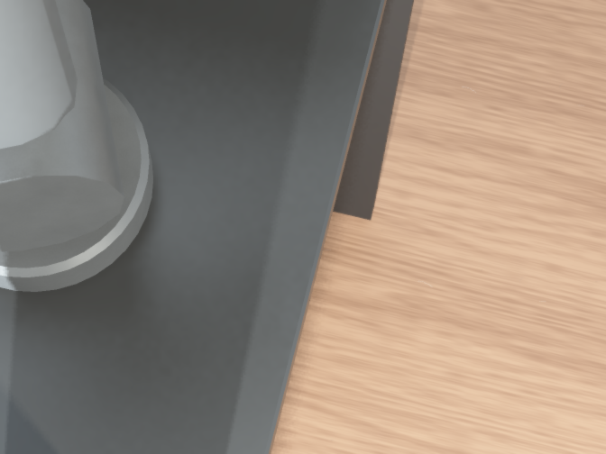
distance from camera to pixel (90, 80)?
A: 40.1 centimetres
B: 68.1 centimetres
B
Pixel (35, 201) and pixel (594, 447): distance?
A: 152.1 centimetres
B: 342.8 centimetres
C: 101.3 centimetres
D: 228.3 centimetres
C
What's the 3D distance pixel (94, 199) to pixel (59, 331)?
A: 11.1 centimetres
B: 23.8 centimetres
A
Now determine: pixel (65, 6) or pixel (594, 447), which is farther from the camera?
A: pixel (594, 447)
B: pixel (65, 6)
A
